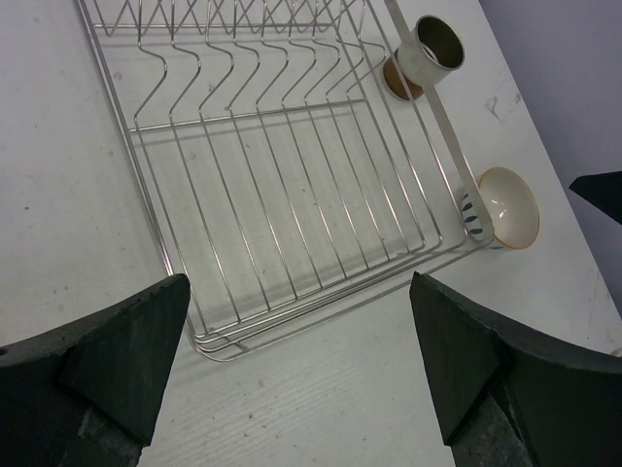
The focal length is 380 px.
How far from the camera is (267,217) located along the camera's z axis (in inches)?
15.65

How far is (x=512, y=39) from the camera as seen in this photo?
69.8 cm

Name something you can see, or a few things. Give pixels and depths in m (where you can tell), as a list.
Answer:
- white cup (501, 206): 0.541 m
- brown cup (428, 53)

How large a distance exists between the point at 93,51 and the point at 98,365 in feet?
1.258

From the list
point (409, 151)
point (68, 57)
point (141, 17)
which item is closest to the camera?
point (68, 57)

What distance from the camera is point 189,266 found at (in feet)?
1.159

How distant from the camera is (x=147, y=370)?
0.116 metres

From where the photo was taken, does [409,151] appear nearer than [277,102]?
No

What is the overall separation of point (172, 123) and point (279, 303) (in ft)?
0.691

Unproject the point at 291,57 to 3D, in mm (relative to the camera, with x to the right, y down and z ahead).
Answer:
(-32, -219, 463)

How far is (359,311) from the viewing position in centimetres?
41.8

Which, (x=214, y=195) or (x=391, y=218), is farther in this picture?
(x=391, y=218)

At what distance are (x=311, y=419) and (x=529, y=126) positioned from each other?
593 millimetres

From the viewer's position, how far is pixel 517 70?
0.704 m

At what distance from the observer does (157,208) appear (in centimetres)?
35.5

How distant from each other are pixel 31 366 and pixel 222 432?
0.303m

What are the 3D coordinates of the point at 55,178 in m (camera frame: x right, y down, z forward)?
(-0.227, -0.050, 0.325)

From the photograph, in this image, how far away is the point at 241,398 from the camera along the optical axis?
1.131 feet
